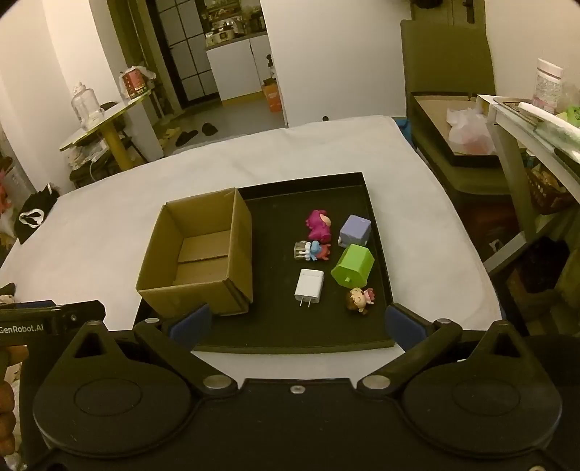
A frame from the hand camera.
closer to viewer the black tray at (276, 326) vs the white-covered table at (91, 225):
the black tray
the round side table at (105, 120) camera distance:
0.768 m
dist the empty open cardboard box at (198, 254) to the plastic bag at (468, 134):
0.654 m
distance from camera to the empty open cardboard box at (198, 254):
0.463 m
depth order the white charger plug at (309, 284) vs the plastic bag at (468, 134) - farther:
the plastic bag
deeper of point (178, 39) and the purple cube at (356, 230):
point (178, 39)
